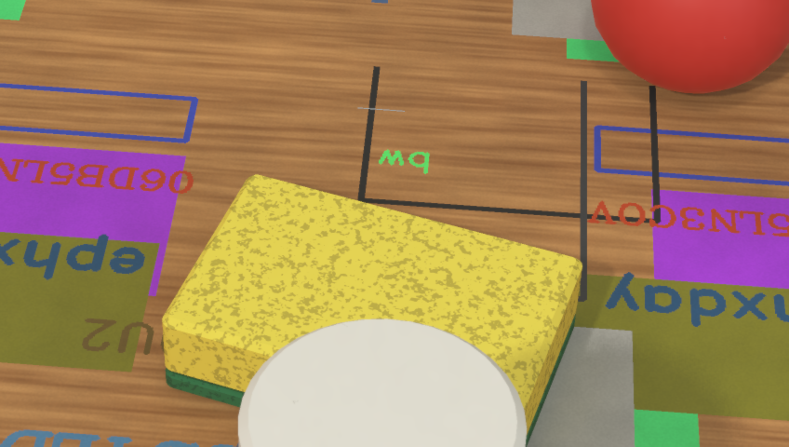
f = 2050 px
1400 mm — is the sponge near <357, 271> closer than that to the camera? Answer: yes
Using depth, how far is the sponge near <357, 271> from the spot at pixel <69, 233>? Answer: In the real scene, the sponge near <357, 271> and the spot at pixel <69, 233> are separated by 101 mm, point to point.
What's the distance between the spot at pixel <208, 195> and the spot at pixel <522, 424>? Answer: The spot at pixel <208, 195> and the spot at pixel <522, 424> sit about 256 mm from each other.
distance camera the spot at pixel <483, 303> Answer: The estimated depth of the spot at pixel <483, 303> from the camera is 566 mm.
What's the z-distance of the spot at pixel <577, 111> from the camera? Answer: Measured from the camera, the spot at pixel <577, 111> is 671 mm away.
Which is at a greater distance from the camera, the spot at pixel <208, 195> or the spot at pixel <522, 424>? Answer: As for the spot at pixel <208, 195> and the spot at pixel <522, 424>, the farther away is the spot at pixel <208, 195>.
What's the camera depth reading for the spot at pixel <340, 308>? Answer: Judging by eye, the spot at pixel <340, 308> is 563 mm from the camera.
